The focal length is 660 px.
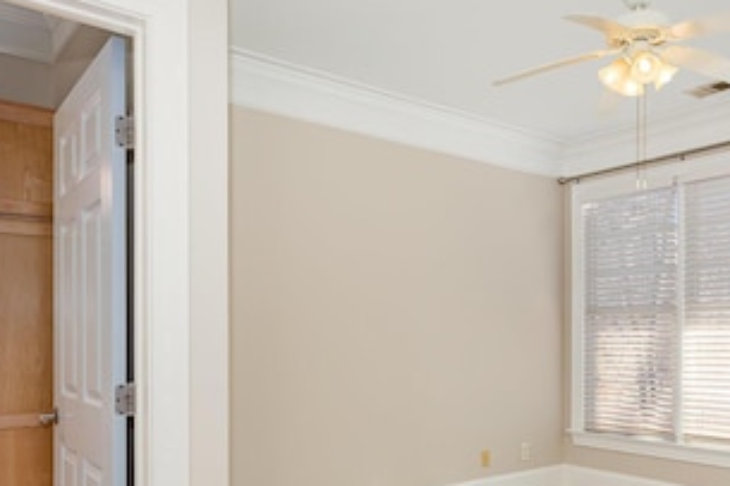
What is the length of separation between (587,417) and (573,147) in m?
2.18

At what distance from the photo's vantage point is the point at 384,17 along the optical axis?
349 centimetres

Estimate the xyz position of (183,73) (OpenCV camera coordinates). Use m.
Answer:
(-0.49, -0.45, 1.98)

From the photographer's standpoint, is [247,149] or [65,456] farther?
[247,149]

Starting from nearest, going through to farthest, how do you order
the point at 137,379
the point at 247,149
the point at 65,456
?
the point at 137,379, the point at 65,456, the point at 247,149

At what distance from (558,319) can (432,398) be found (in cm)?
147

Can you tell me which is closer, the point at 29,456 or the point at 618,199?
the point at 29,456

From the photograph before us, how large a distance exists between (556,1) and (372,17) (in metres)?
0.90

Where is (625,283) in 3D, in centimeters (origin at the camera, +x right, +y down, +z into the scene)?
(200, 32, 489)

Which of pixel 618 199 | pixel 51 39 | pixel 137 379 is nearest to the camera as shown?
pixel 137 379

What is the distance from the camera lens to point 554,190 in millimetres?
5448

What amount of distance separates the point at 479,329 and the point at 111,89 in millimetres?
3364

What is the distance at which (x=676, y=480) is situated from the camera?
4300mm

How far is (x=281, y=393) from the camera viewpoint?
12.9 feet

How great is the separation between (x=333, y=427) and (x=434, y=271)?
132 centimetres

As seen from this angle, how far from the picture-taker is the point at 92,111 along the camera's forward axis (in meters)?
2.27

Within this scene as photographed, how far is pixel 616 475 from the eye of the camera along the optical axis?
15.4 feet

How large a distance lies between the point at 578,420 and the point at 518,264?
136cm

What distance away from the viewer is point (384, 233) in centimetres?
449

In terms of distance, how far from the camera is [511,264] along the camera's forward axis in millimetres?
5104

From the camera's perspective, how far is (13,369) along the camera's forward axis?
278 centimetres

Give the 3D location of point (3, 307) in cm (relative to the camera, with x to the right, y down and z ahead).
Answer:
(-144, 28, 280)

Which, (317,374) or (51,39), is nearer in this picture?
(51,39)
